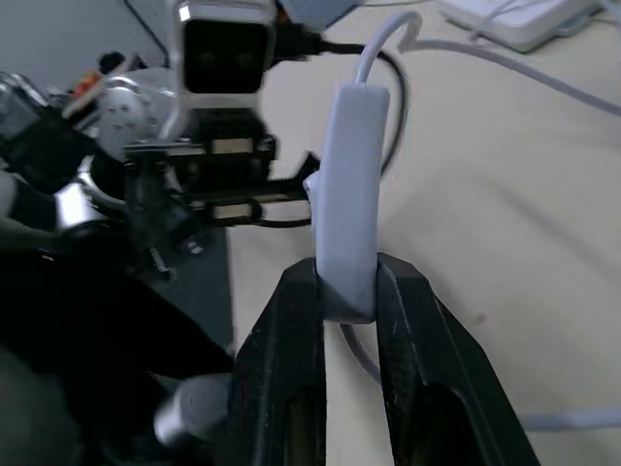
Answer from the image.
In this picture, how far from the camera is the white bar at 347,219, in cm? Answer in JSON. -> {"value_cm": 8.6}
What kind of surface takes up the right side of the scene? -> It is a plain, light cream-coloured tabletop.
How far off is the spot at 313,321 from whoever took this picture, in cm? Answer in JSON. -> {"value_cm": 6.7}
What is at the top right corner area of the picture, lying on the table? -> It is a white, flat plastic device with rounded edges and cables near it.
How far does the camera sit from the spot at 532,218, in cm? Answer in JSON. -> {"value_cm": 23.5}
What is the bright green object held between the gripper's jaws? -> The object between the jaws is not green; it is a white, elongated block with a cord.
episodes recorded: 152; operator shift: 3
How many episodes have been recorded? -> 152 episodes
